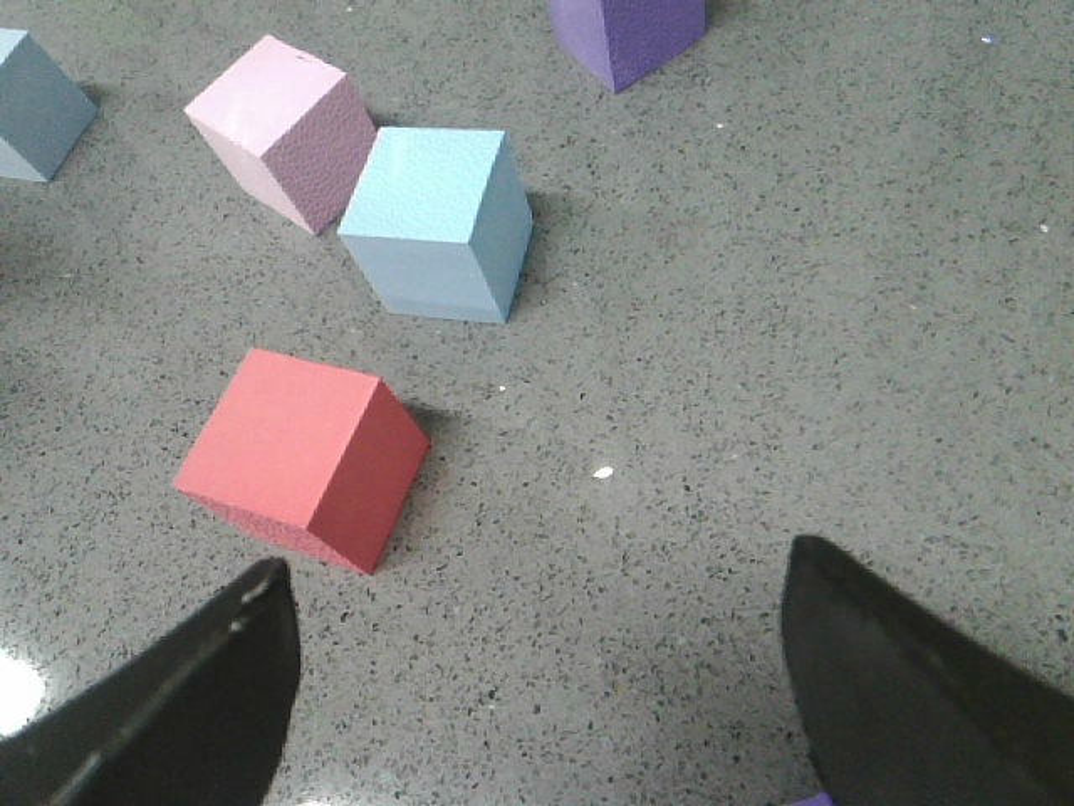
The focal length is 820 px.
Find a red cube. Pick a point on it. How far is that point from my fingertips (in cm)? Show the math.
Where the fingertips would meet: at (553, 610), depth ~ 11.7 cm
Red cube: at (304, 455), depth ~ 30.0 cm
Forward = object depth - fingertip depth = 30.0 - 11.7 = 18.3 cm
Right of the fingertips ~ -8.5 cm
Down from the fingertips ~ -0.6 cm
Straight-line distance = sqrt(forward**2 + right**2 + down**2) = sqrt(18.3**2 + (-8.5)**2 + (-0.6)**2) = 20.2 cm
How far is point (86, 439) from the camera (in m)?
0.401
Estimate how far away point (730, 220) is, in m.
0.385
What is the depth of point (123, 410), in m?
0.405
